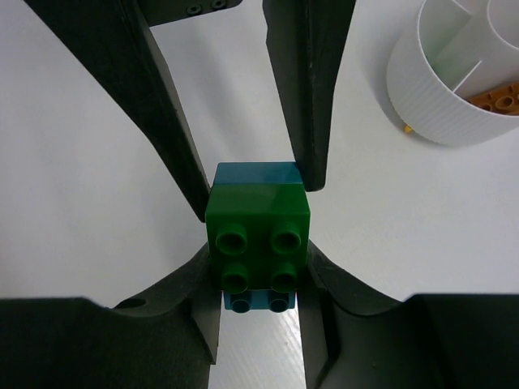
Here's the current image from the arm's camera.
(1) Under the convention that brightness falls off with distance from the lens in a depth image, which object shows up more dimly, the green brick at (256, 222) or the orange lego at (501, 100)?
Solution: The orange lego
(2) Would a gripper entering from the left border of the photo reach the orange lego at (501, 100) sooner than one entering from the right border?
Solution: No
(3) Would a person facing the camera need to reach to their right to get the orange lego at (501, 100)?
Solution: No
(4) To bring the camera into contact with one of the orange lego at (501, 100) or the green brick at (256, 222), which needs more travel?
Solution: The orange lego
